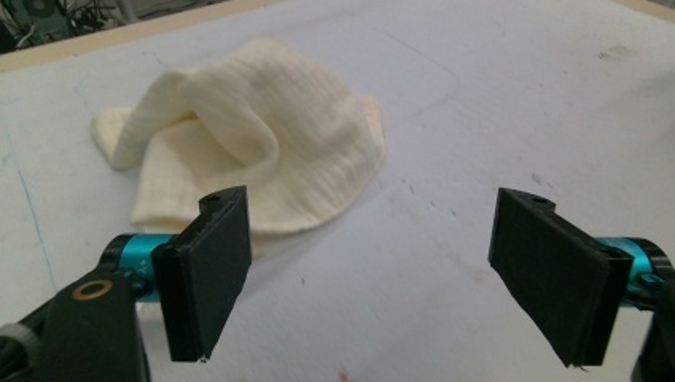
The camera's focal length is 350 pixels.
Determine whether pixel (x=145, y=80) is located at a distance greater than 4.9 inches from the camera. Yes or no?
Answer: Yes
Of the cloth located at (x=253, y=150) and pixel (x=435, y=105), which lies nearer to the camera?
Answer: The cloth located at (x=253, y=150)
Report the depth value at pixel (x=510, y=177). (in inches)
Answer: 9.6 inches
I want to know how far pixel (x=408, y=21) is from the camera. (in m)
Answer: 0.395 meters
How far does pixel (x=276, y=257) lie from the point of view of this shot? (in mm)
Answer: 194 millimeters
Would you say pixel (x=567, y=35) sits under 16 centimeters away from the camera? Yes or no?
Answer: No
